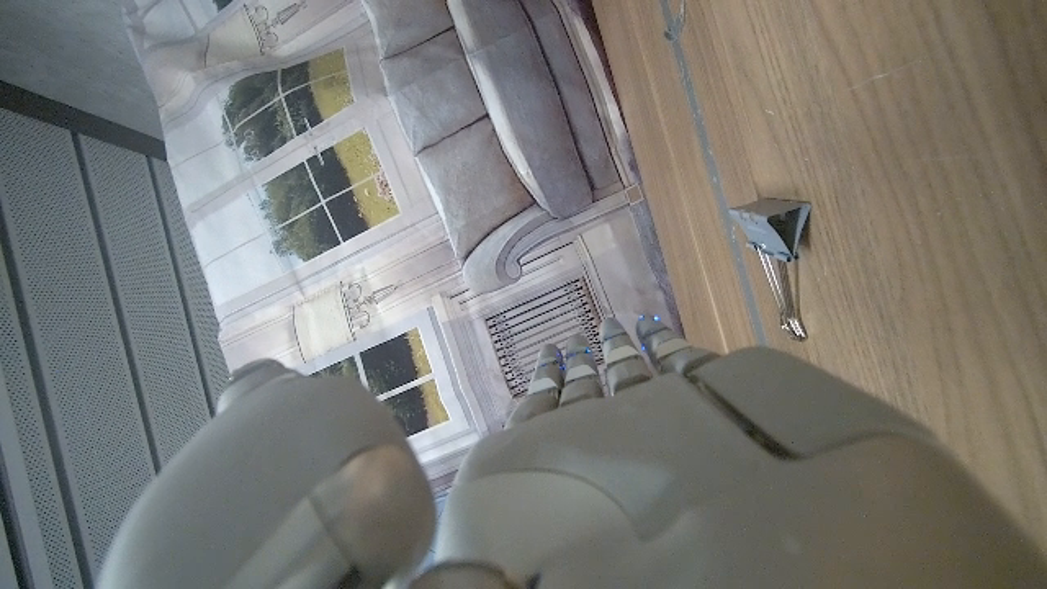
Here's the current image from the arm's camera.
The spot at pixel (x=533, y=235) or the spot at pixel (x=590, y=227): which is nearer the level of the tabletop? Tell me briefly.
It's the spot at pixel (x=590, y=227).

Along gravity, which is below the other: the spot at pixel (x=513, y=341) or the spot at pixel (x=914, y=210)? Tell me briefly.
It's the spot at pixel (x=914, y=210).

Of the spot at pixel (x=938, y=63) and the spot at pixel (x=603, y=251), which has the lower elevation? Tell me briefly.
The spot at pixel (x=938, y=63) is lower.

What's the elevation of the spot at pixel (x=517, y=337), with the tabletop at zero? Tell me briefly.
It's 279 mm up.

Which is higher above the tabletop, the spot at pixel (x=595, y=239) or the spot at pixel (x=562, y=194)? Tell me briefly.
It's the spot at pixel (x=562, y=194).

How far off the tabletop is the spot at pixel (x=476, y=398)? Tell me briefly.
It's 382 mm up.

